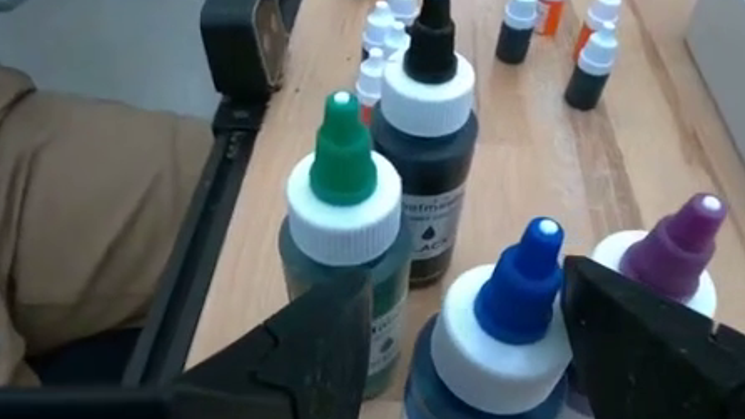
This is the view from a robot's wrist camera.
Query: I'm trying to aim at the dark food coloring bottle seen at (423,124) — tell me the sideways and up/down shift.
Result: left by 0.9 centimetres / up by 1.7 centimetres
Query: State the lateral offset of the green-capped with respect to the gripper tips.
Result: left by 2.7 centimetres
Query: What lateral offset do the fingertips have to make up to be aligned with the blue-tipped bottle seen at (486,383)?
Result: right by 0.2 centimetres
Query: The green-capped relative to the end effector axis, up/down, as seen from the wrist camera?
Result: up by 1.7 centimetres
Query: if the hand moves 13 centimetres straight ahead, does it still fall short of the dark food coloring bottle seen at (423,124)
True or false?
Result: false
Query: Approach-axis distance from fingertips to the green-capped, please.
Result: ~1.5 centimetres
